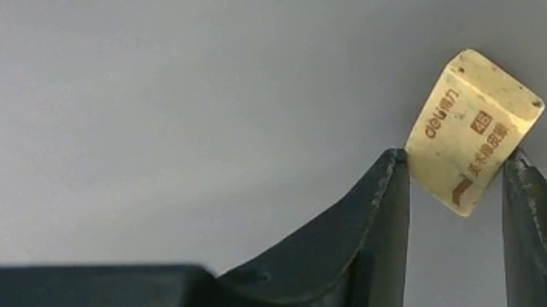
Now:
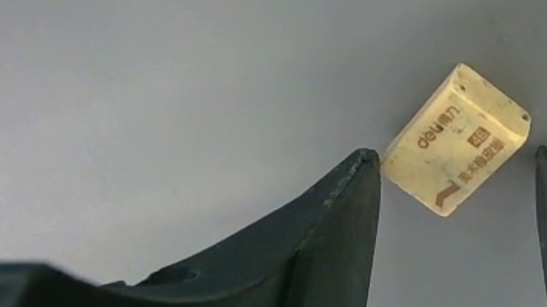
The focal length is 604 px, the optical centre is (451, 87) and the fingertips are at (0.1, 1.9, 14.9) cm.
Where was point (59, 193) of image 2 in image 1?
[61, 173]
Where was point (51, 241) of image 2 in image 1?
[52, 225]
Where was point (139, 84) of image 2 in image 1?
[148, 55]
